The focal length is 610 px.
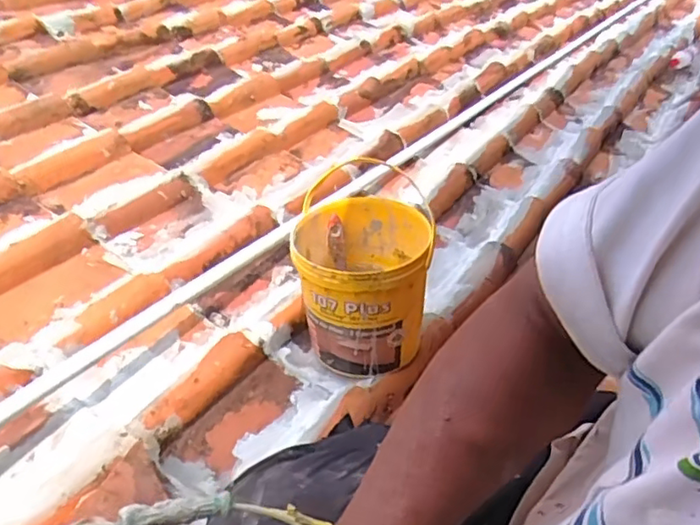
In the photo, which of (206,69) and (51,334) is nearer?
(51,334)

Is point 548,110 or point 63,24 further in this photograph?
point 548,110

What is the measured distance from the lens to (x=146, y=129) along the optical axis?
1.289m

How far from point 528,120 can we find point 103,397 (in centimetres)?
131.4

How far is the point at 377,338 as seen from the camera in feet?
2.645

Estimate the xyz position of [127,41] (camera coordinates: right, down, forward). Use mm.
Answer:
(-552, -549, 1514)

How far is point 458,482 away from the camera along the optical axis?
1.164 feet

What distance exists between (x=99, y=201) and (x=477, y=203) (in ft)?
2.495

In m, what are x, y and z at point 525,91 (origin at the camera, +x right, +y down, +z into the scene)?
(0.557, -0.544, 1.910)

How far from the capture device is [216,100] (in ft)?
4.750

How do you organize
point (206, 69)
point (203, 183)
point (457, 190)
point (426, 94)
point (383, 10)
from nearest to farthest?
point (203, 183) < point (457, 190) < point (206, 69) < point (426, 94) < point (383, 10)

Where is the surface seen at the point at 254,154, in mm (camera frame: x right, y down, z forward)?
(-197, -223, 1256)

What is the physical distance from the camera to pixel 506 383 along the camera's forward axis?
353 millimetres

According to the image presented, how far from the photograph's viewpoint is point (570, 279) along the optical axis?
29.6 centimetres

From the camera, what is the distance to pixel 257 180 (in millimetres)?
1223

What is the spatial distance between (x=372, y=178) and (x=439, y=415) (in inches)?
35.58

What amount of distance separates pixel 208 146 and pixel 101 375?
2.131 feet

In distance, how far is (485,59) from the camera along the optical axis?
2089mm

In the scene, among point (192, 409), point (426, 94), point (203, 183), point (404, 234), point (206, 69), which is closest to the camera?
point (192, 409)

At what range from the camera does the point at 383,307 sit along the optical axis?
0.779 m

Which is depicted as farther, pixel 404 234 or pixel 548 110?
pixel 548 110

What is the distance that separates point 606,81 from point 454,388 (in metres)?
2.155

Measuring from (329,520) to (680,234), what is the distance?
0.372 m
